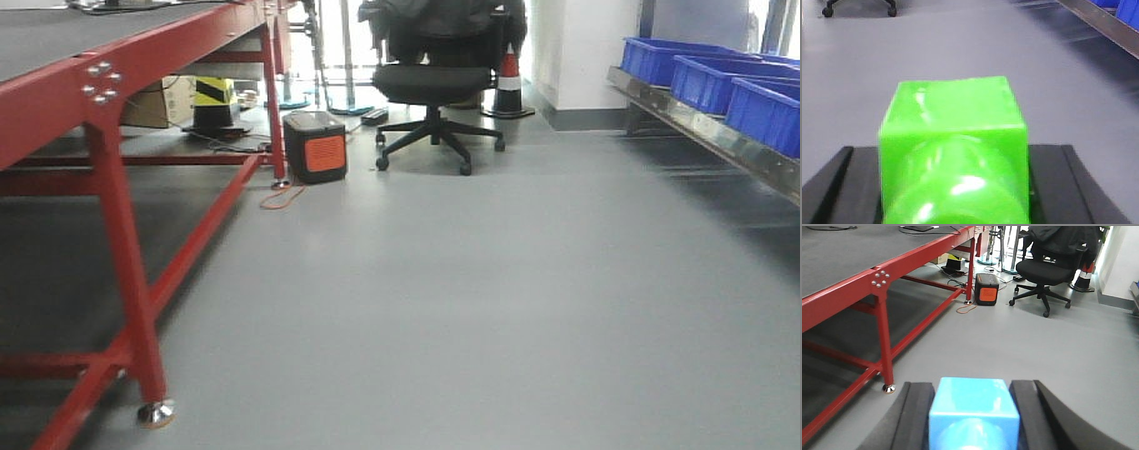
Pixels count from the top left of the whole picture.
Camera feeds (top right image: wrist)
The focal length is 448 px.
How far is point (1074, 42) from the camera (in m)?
2.52
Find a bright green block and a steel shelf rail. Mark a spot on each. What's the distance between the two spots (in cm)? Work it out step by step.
Bright green block: pixel (952, 141), depth ~ 9.3 cm
Steel shelf rail: pixel (1105, 27), depth ~ 200.3 cm
Offset across the image ~ 71.3 cm
Depth offset = 200.3 - 9.3 = 191.0 cm
Distance = sqrt(offset across the image**2 + depth offset**2) = sqrt(71.3**2 + 191.0**2) = 203.9 cm
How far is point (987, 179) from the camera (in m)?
0.09
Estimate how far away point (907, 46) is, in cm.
236.3
